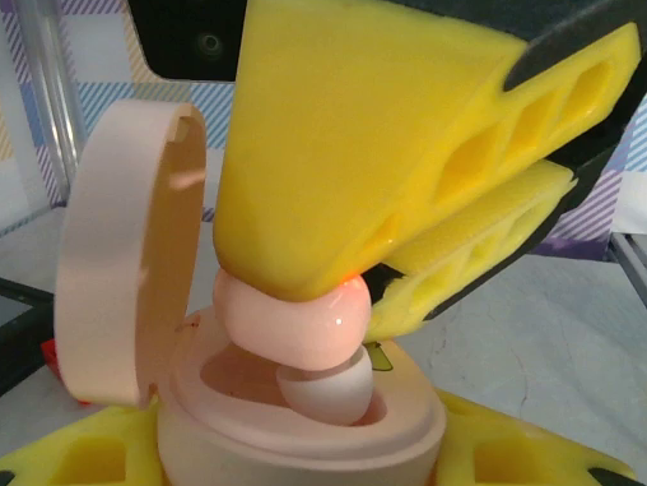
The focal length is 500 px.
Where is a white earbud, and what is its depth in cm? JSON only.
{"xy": [336, 394], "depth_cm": 6.0}
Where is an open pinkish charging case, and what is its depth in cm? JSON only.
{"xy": [302, 452], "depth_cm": 5.2}
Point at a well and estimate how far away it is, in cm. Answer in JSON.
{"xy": [241, 376], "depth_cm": 6.7}
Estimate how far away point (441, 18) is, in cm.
5.3
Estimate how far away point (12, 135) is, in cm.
66.1
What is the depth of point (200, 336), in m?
0.076
